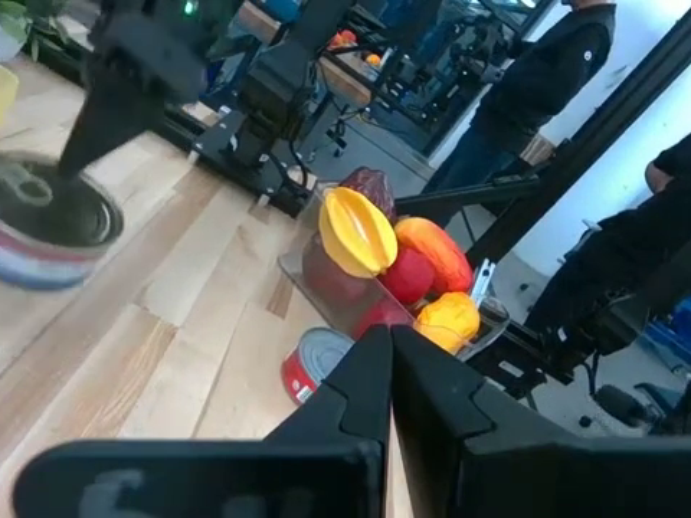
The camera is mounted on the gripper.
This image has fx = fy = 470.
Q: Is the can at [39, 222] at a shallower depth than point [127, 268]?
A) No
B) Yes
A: B
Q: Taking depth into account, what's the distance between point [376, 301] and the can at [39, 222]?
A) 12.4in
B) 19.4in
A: A
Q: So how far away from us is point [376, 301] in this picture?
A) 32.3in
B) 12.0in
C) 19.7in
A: C
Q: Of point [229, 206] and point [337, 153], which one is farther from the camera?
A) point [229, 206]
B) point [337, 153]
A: B
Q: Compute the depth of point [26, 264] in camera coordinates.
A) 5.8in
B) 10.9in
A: B
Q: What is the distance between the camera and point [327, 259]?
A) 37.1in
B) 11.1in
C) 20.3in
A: C
